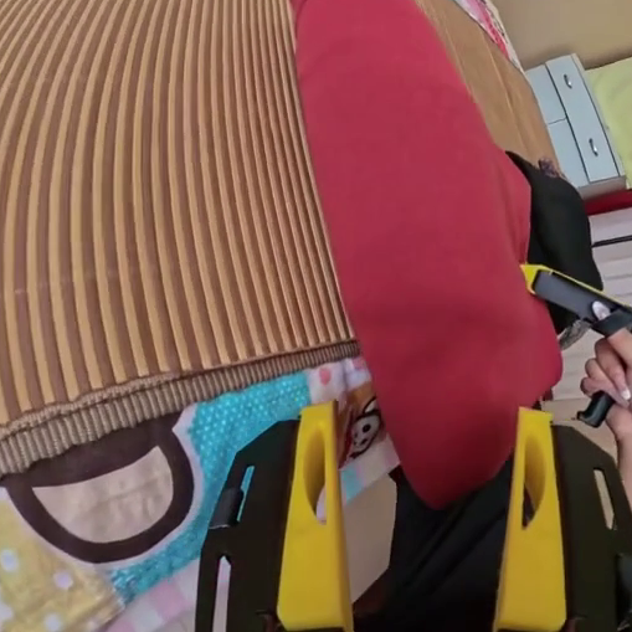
depth to pixel (243, 153):
10.4 inches
pixel (263, 160) depth:
10.8 inches
lens-to-pixel (171, 397) distance:
7.7 inches
Euclidean pixel (314, 283)–pixel (243, 153):
4.6 inches
